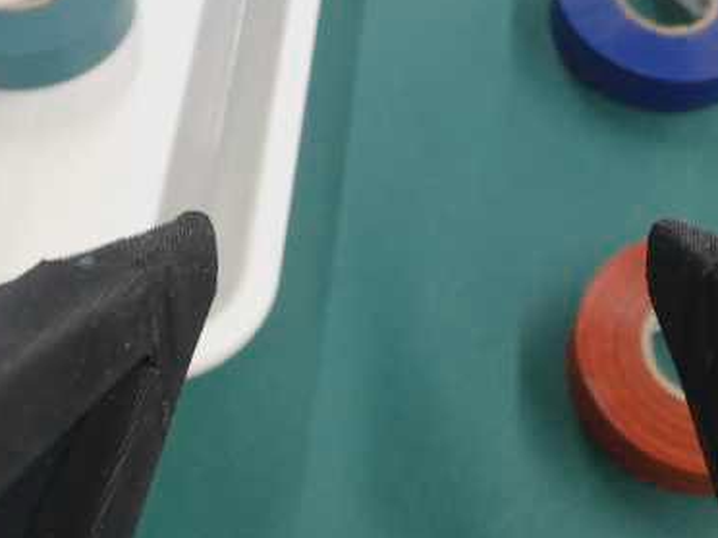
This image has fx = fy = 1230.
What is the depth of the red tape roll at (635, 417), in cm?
34.2
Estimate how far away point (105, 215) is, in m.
0.363
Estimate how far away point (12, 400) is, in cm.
9.9
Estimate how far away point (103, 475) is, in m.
0.132
